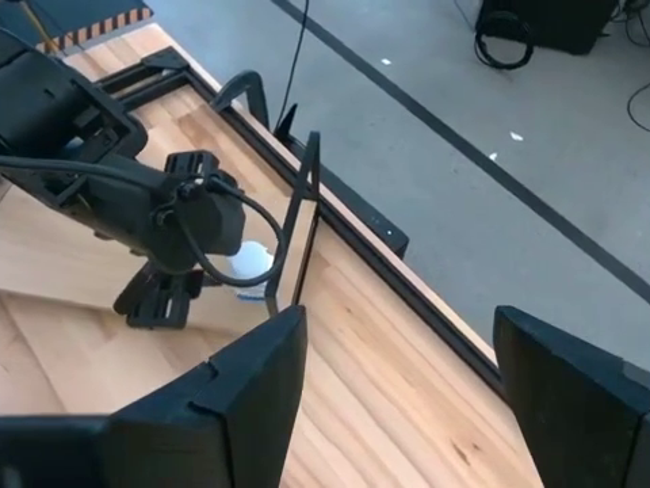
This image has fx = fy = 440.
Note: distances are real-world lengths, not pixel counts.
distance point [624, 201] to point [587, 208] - 18cm
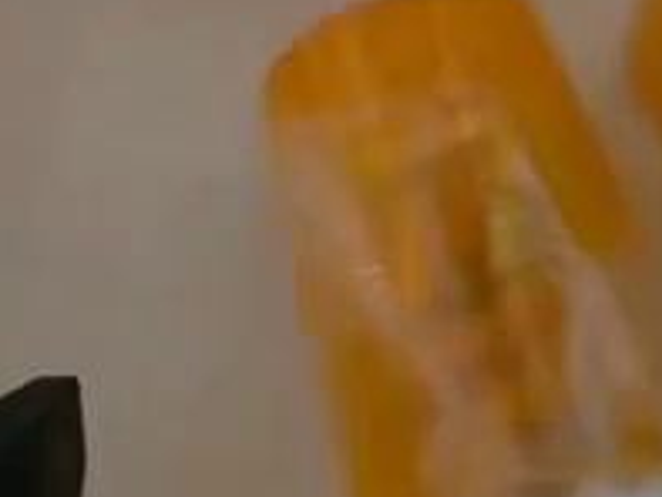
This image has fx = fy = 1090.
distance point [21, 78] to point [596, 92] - 9cm
